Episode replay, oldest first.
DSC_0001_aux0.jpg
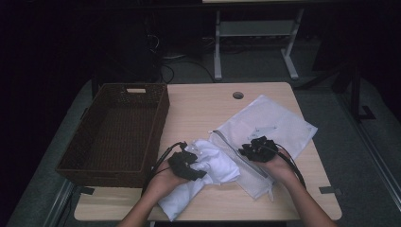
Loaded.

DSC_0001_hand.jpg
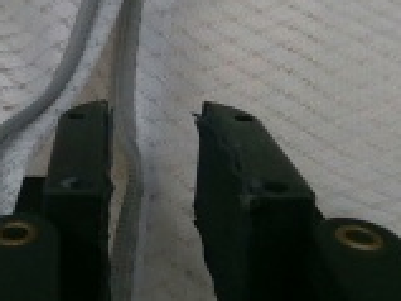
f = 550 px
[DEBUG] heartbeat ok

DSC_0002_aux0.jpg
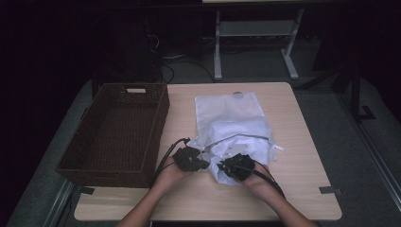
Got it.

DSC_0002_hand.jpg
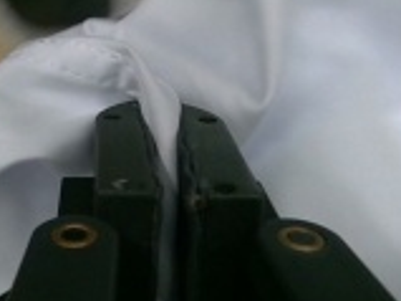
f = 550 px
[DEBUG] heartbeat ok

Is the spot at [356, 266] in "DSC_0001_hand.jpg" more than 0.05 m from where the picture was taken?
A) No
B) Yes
B)
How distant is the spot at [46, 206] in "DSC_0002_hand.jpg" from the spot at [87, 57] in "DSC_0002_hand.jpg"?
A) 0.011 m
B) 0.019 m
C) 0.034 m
C)
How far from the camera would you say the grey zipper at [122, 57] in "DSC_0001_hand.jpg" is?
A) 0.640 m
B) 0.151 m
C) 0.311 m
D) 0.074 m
B)
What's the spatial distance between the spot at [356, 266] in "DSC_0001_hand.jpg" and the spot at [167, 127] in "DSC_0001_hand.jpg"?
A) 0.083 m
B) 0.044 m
A)
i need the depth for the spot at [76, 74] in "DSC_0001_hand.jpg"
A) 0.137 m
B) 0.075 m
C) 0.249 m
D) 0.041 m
A)
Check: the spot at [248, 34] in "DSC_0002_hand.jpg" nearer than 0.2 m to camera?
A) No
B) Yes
B)
